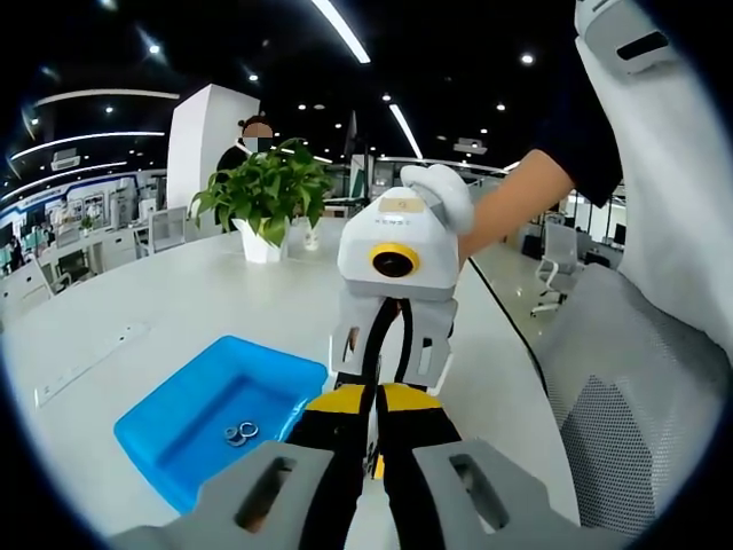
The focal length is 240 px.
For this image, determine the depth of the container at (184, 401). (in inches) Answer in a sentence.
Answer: Measured from the camera, the container at (184, 401) is 5.8 inches away.
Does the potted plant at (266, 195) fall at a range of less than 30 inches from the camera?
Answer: yes
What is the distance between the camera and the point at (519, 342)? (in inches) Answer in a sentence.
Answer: Seen from the camera, the point at (519, 342) lies at a depth of 12.4 inches.
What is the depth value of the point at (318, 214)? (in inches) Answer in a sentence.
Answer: The z-distance from the camera to the point at (318, 214) is 25.5 inches.
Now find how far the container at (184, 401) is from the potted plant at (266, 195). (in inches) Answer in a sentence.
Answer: The segment joining the potted plant at (266, 195) and the container at (184, 401) has a length of 19.3 inches.
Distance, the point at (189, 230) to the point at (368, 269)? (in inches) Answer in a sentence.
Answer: Going straight from the point at (189, 230) to the point at (368, 269) covers 118.3 inches.
